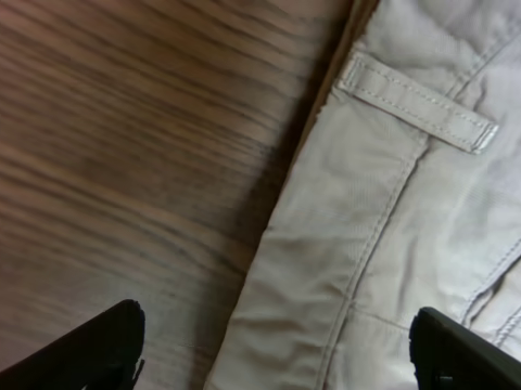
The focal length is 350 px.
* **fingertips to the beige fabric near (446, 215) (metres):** 0.086
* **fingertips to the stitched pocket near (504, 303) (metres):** 0.112
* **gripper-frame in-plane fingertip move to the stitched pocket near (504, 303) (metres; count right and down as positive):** (0.096, 0.035)
